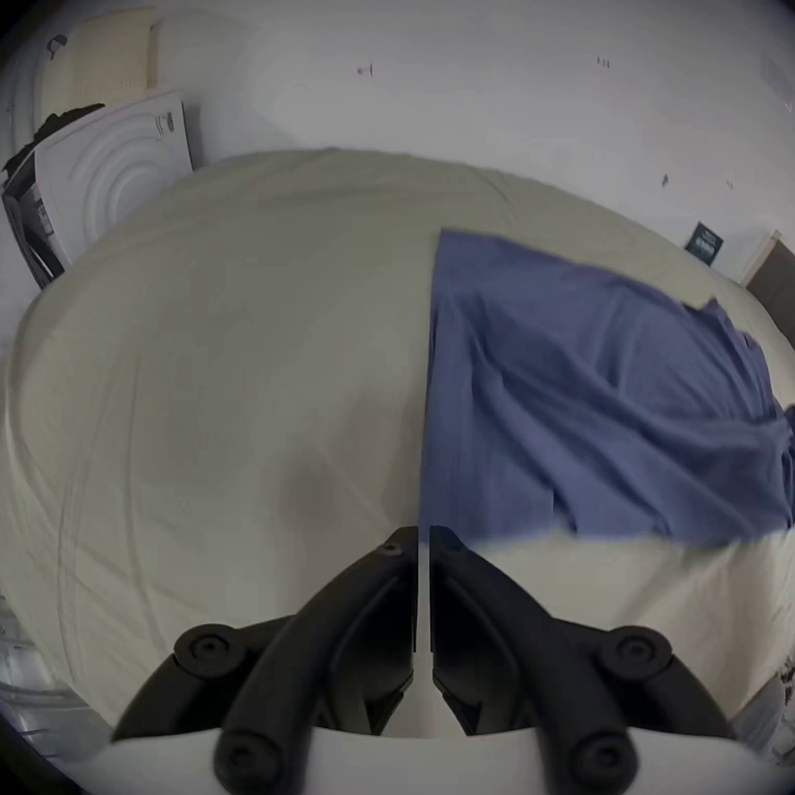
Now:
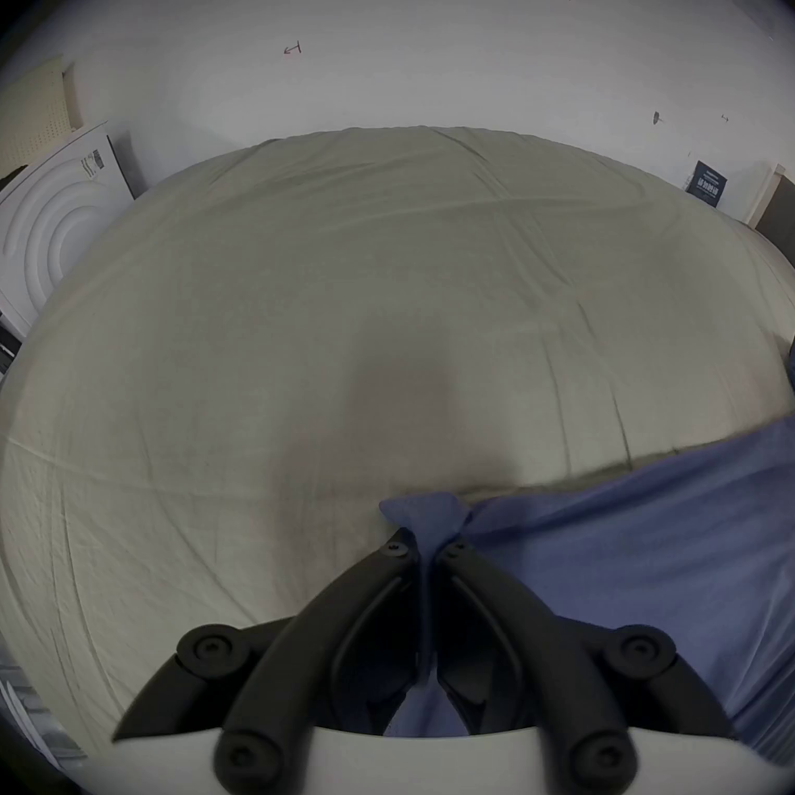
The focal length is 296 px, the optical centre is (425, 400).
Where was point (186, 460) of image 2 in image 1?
[292, 304]
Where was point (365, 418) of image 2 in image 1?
[418, 300]
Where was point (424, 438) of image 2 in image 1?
[449, 314]
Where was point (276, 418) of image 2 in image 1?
[363, 291]
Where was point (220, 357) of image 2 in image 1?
[322, 258]
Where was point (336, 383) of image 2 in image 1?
[402, 282]
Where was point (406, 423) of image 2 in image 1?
[440, 306]
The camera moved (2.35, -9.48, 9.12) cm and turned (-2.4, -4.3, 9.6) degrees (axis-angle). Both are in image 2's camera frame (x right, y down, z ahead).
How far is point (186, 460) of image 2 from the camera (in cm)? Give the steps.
Match in image 1: (292, 304)
Lens distortion: too large to triangulate
Depth by eye ≈ 11.5 cm
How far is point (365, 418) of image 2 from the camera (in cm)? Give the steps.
Match in image 1: (418, 300)
Lens distortion: small
Without the rotation = (418, 300) rotated by (2.4, 4.3, -9.6) degrees = (422, 287)
Parallax in y = 287 - 418 = -131 px
Pixels from centre = 287 - 400 = -113 px
Depth = (focal length · move down - pixels from centre · move ahead) / parallax = (296 · (-9.48) - (-113) · 9.12) / (-131) = (-2806.08 - (-1030.56)) / (-131) = -1775.52 / (-131) = 13.6 cm
